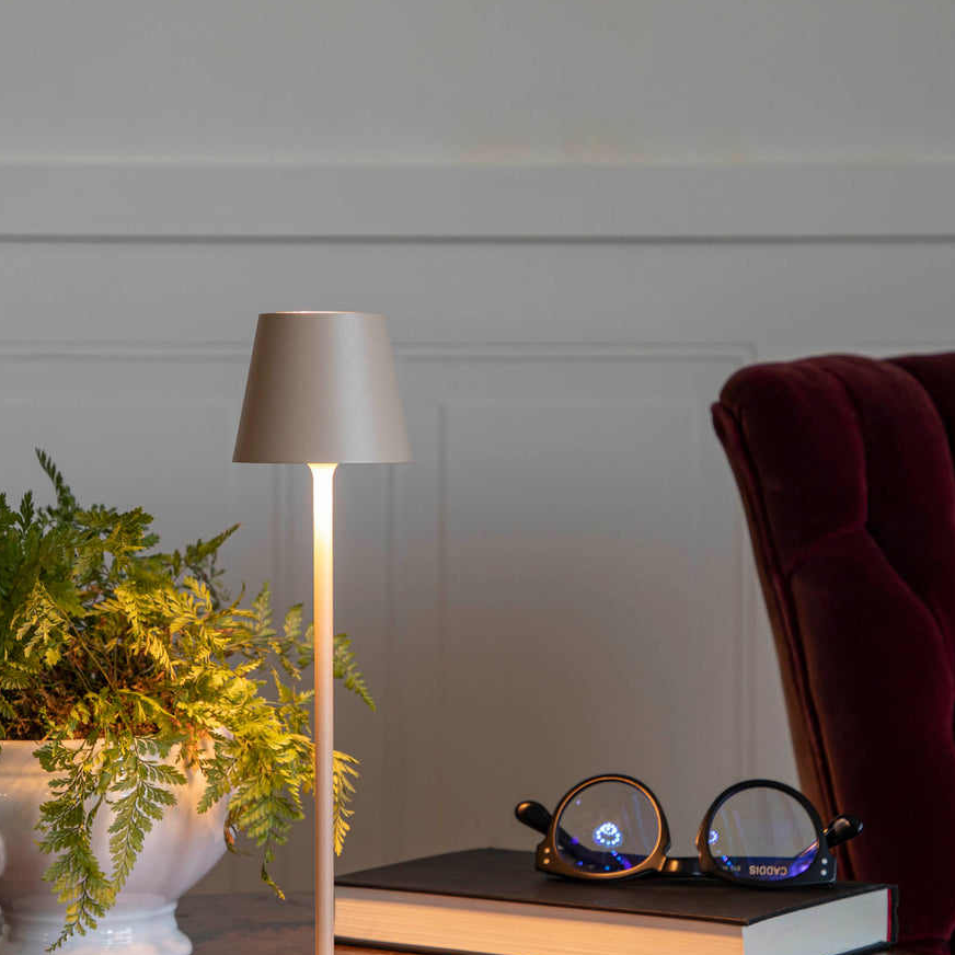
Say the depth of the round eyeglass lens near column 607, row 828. 95.1 centimetres.
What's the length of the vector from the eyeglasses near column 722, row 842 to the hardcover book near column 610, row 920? 7.4 centimetres.
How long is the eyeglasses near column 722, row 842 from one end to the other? 14.4 centimetres.
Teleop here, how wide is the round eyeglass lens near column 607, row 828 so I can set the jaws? 4.5 centimetres.
